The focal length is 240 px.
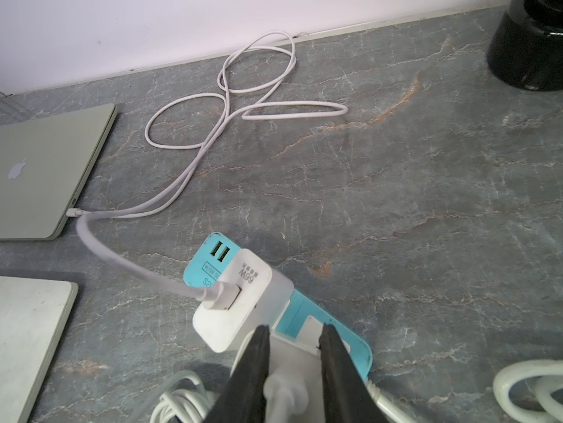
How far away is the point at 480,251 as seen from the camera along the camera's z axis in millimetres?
176

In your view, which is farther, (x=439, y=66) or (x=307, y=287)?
(x=439, y=66)

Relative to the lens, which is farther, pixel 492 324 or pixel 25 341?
pixel 25 341

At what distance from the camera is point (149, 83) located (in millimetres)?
412

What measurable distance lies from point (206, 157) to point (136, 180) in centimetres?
10.2

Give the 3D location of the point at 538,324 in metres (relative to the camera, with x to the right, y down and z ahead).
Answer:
(0.170, 0.070, 0.150)

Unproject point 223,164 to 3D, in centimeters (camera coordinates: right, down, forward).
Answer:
(-6.9, -5.3, 28.8)

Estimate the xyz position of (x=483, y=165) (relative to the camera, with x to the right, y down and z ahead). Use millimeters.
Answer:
(176, -38, 197)

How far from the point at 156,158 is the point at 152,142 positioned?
0.028 meters

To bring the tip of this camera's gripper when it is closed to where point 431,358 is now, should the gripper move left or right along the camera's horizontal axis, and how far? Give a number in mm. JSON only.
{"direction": "right", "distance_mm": 99}

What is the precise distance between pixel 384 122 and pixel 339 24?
0.577ft

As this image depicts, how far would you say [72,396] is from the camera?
0.763 ft

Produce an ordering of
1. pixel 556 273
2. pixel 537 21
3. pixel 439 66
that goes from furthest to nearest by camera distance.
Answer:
pixel 439 66, pixel 537 21, pixel 556 273

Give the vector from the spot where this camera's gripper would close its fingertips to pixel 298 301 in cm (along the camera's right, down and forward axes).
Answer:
(0.8, 1.2, 7.8)

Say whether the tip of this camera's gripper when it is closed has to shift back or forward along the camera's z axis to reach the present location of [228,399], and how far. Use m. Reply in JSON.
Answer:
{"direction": "back", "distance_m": 0.034}

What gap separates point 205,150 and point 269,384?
245 mm

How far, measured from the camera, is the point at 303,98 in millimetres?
291

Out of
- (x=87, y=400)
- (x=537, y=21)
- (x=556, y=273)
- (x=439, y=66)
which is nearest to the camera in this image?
(x=556, y=273)

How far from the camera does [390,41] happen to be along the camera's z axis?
28.6 cm

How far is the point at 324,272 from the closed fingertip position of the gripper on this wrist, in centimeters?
11.4

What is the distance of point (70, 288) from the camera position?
266 mm

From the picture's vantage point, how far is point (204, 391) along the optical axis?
0.193 metres

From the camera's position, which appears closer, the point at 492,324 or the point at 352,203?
the point at 492,324

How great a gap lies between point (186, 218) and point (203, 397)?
0.160 m

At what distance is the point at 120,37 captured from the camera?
16.69 inches

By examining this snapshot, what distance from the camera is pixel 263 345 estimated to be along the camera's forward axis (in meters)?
0.082

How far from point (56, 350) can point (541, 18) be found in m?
0.527
